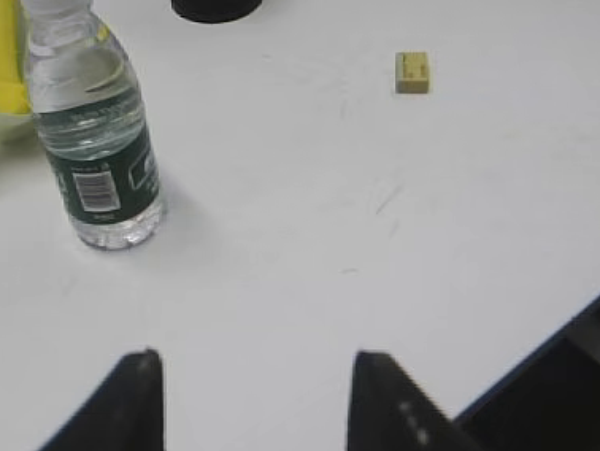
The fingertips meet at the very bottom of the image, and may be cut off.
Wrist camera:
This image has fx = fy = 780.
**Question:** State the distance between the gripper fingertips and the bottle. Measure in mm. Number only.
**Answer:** 292

